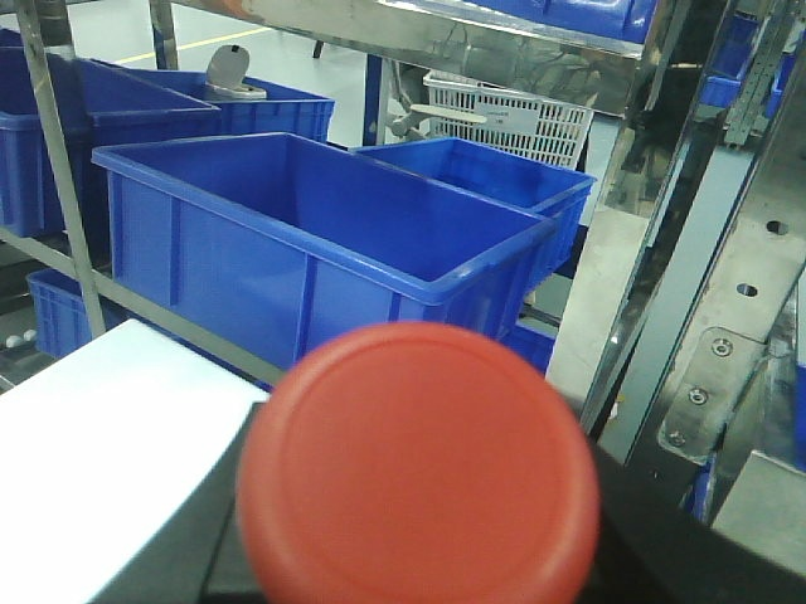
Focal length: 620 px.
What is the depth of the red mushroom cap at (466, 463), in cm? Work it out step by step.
Physical span ≈ 4.3 cm
Endpoints: (241, 463), (593, 463)
Span in pixels = 593 - 241 = 352 px
Distance from the camera = focal length · physical span / span in pixels = 620 · 4.3 / 352 = 7.6 cm
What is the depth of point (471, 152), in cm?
125.4
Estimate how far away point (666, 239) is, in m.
1.034
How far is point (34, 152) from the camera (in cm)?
80.7
